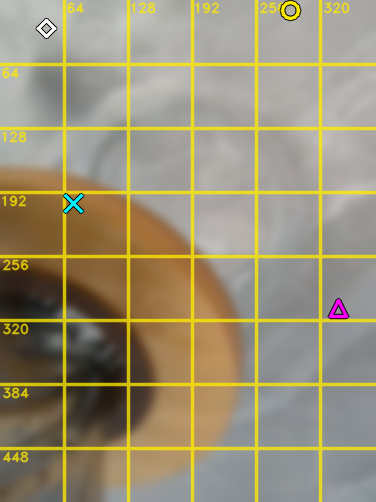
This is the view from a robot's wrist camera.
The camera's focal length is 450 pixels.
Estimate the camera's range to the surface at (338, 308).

0.229 m

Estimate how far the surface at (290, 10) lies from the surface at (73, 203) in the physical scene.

0.132 m

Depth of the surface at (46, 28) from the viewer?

0.212 m

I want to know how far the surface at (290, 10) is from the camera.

0.186 m

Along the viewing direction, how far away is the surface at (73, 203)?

0.101 m

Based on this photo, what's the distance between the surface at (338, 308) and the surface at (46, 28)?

0.179 m

